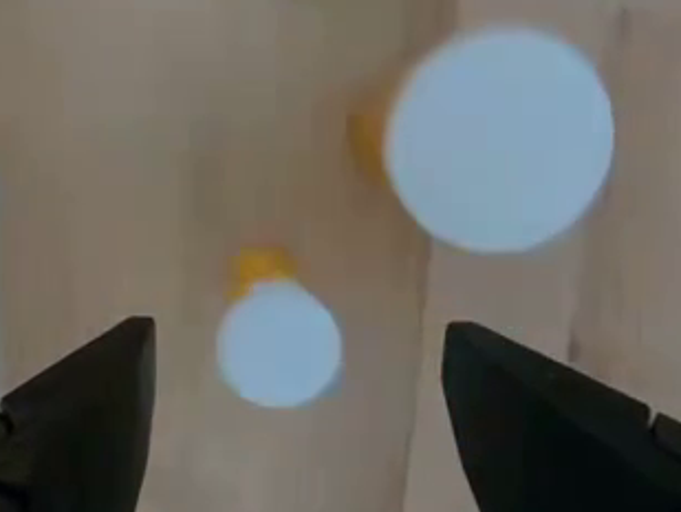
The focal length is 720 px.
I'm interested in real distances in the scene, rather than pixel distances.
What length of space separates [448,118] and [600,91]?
3.1 centimetres

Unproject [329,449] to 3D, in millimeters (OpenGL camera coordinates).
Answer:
(-4, -62, -233)

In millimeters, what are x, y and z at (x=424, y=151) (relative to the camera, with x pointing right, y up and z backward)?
(17, 22, -150)

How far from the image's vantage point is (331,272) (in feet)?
0.726

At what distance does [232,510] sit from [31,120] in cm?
13.8

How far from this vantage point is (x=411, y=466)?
0.789ft

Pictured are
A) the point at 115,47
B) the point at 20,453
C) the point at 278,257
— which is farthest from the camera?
the point at 278,257

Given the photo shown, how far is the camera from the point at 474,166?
0.152 metres

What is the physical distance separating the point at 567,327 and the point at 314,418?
86 millimetres

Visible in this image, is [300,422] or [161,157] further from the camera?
[300,422]

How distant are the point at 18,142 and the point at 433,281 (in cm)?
13.2

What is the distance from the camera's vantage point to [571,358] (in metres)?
0.243

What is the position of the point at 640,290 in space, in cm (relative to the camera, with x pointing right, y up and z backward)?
(9.5, -1.1, -24.3)

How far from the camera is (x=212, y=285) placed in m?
0.215

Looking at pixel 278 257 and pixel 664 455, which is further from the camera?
pixel 278 257

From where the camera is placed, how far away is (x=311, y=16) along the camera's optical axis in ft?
0.670

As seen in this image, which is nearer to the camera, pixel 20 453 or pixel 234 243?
pixel 20 453

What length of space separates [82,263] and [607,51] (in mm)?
170

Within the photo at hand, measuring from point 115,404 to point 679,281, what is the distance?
0.211 metres

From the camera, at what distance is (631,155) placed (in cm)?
23.2

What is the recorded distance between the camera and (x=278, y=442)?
0.753 feet

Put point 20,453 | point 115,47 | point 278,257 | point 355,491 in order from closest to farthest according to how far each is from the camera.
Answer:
point 20,453, point 115,47, point 278,257, point 355,491

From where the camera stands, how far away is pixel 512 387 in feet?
0.286
